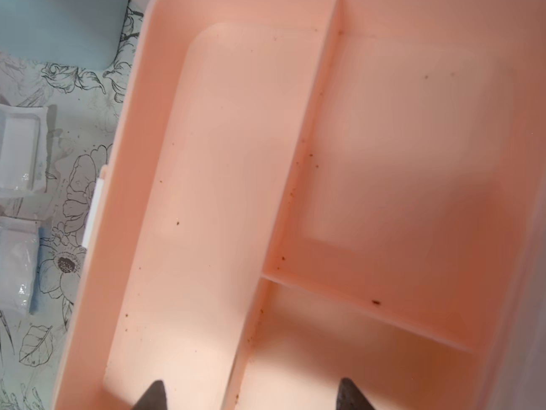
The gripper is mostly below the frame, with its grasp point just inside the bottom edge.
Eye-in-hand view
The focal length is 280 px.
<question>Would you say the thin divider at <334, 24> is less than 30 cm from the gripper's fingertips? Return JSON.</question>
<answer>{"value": true}</answer>
